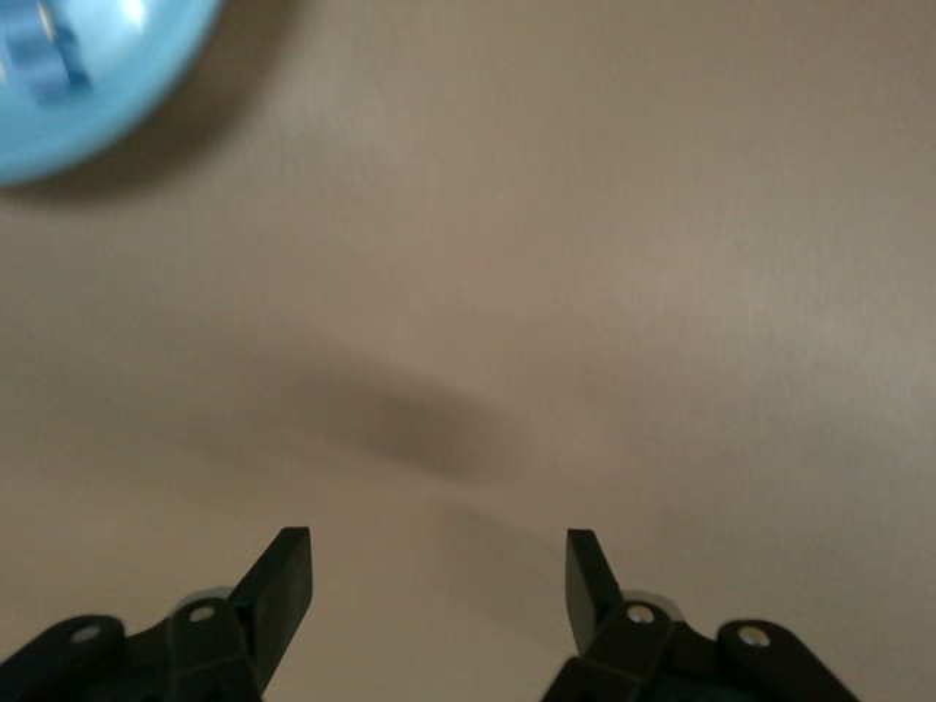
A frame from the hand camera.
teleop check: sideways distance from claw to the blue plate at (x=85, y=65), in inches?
4.5 in left

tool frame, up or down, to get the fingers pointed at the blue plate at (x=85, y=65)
up

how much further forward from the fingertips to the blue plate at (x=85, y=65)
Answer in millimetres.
31 mm

